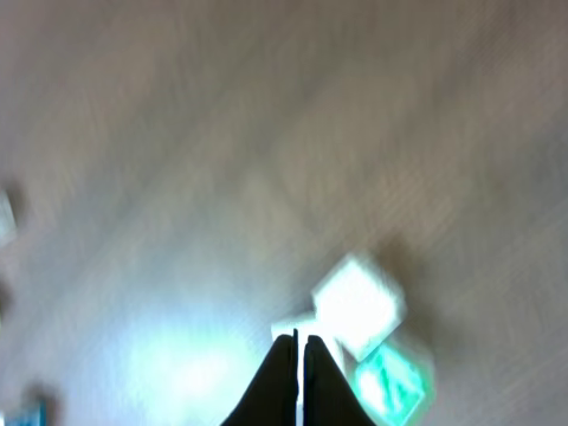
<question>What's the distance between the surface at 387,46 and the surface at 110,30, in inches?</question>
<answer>7.9</answer>
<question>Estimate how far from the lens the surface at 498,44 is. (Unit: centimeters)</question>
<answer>18.1</answer>
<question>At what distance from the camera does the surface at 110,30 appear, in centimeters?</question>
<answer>28.0</answer>
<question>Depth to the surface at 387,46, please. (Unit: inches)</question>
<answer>8.0</answer>
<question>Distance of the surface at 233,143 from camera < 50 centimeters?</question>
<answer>Yep</answer>
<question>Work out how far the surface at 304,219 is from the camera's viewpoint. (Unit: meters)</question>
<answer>0.218</answer>
